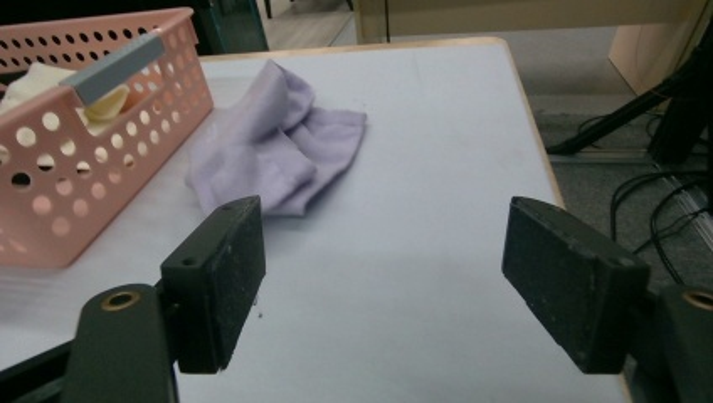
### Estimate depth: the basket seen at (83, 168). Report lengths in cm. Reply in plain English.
It's 20.9 centimeters away.

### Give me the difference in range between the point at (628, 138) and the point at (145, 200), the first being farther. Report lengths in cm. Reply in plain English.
By about 104.8 centimeters.

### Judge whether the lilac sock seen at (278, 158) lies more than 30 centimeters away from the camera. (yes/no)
no

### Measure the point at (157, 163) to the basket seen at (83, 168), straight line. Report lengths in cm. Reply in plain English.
~5.9 centimeters

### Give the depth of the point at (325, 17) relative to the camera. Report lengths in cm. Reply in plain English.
Close to 300.2 centimeters.

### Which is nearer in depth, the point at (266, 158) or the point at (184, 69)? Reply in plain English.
The point at (266, 158) is nearer.

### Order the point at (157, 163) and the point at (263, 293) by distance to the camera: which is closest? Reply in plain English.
The point at (263, 293) is in front.

